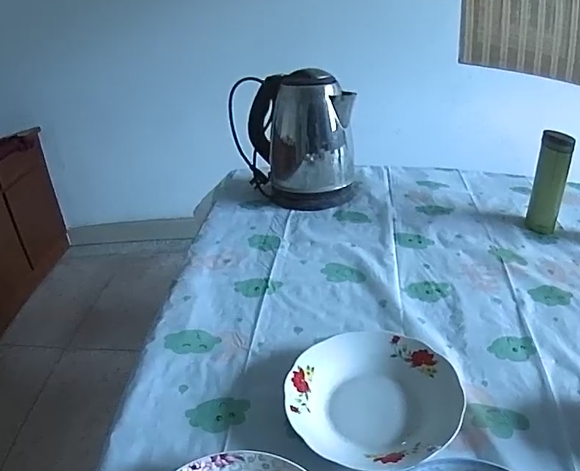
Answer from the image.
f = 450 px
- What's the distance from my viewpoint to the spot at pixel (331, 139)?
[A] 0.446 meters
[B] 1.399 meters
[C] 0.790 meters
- C
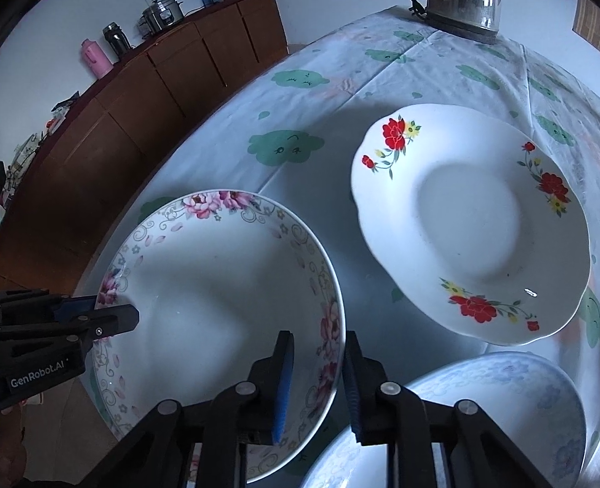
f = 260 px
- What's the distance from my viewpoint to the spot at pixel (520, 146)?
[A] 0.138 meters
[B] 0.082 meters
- A
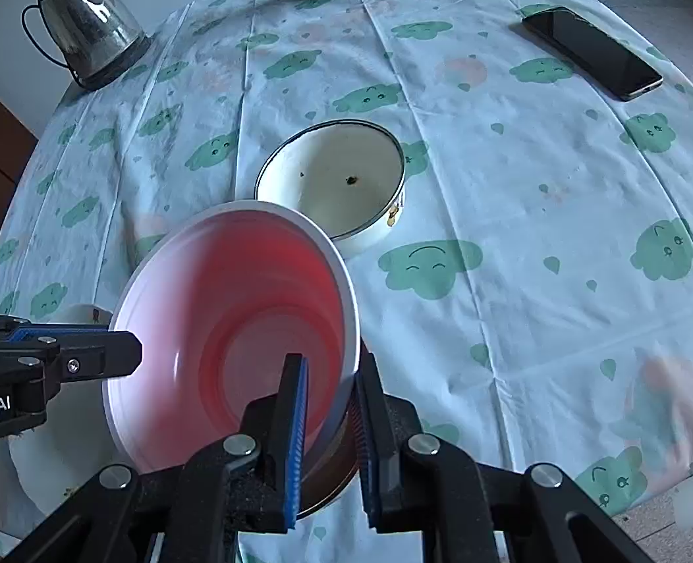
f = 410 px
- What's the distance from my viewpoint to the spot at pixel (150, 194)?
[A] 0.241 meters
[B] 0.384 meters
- B
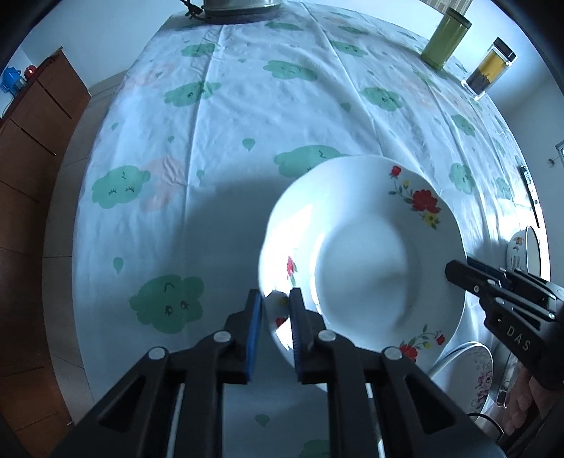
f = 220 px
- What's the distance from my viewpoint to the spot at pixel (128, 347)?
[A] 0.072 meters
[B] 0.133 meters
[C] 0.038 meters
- B
